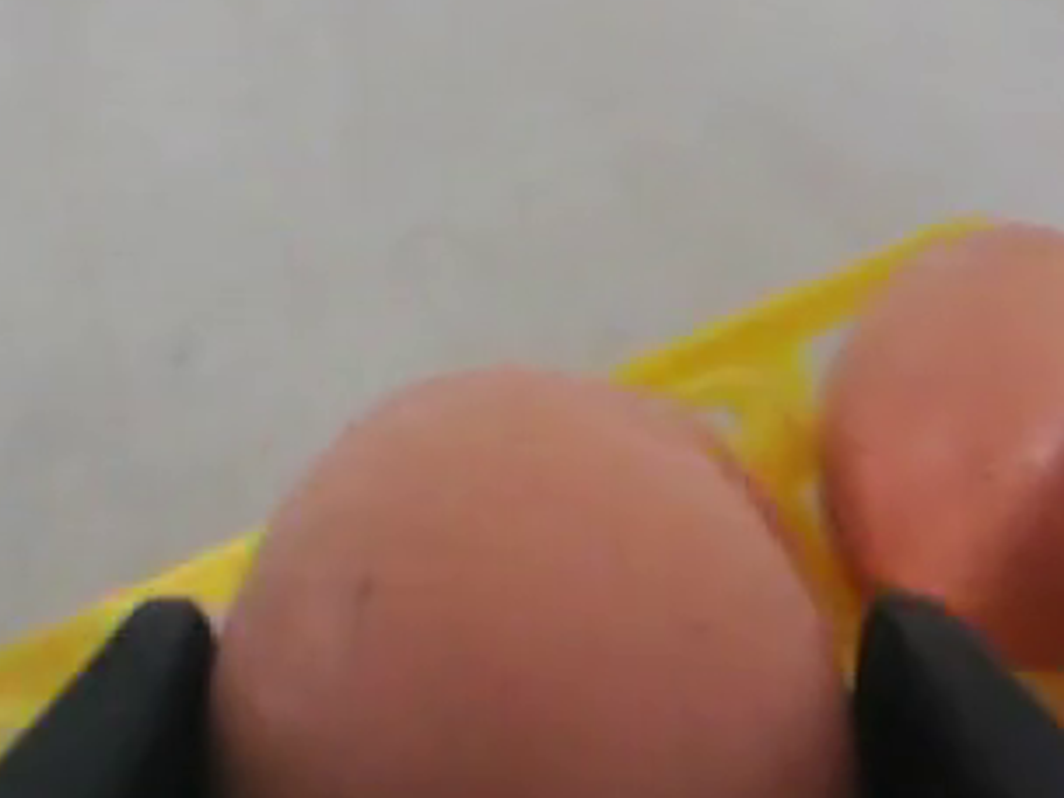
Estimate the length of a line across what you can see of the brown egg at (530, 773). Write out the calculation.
True span ≈ 3.7 cm
Edges: (218, 773), (852, 773)
Apparent span = 852 − 218 = 634 px
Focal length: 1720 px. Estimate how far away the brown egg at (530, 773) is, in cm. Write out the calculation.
Depth = focal length × true span ÷ apparent span = 1720 × 3.7 ÷ 634 = 10.0 cm
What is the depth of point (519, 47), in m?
0.374
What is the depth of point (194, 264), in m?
0.343
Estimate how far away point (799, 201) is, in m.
0.315
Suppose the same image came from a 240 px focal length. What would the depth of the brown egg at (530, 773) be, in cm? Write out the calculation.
Depth = focal length × true span ÷ apparent span = 240 × 3.7 ÷ 634 = 1.4 cm
